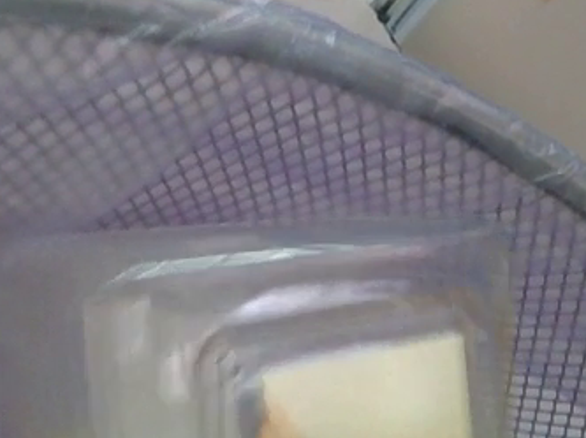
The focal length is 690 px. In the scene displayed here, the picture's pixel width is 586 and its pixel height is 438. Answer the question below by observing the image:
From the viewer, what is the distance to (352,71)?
108 mm

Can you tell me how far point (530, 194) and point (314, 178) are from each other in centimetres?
3.8

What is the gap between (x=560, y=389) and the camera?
0.15m

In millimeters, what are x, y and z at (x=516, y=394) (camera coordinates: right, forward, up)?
(49, 150, -38)

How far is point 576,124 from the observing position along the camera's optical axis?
0.65m

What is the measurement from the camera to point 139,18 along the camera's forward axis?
93 mm

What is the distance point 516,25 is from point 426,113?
623mm

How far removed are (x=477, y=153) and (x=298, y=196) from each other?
0.03 m

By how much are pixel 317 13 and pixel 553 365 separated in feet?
1.85

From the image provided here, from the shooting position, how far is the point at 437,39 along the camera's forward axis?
0.75 metres

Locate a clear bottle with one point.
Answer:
(234,417)

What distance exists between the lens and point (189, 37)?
98 millimetres

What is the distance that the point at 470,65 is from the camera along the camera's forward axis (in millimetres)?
724

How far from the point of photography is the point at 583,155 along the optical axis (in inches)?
25.41

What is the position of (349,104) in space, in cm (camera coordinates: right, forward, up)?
(0.9, 11.2, 1.8)
